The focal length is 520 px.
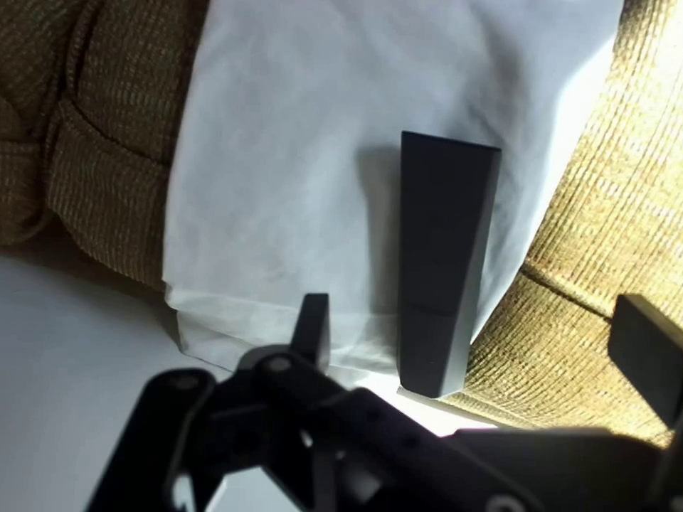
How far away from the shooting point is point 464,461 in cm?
7.6

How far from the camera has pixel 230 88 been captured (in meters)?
0.254

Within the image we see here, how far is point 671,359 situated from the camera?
0.124 m

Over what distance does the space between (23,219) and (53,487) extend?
0.598ft

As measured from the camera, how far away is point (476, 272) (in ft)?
0.865

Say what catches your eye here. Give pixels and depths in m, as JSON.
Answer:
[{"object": "cloth", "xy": [279, 178], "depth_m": 0.265}, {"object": "remote", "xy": [446, 234], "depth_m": 0.252}]

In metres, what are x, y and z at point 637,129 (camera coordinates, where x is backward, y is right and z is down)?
(-0.249, 0.145, -0.062)

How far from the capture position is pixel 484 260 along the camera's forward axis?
0.890 feet

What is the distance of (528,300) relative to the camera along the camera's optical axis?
28.0 cm

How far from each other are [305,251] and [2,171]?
0.589 feet

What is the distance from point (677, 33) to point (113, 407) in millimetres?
431

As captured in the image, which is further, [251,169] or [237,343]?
[237,343]

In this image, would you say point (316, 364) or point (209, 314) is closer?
point (316, 364)

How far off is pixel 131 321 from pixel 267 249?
21.1cm

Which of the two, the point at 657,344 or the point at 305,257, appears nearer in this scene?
the point at 657,344

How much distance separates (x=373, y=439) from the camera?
0.085 meters

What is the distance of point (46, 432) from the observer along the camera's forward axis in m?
0.380

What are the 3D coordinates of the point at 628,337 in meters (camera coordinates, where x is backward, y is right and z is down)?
(-0.144, 0.081, 0.023)
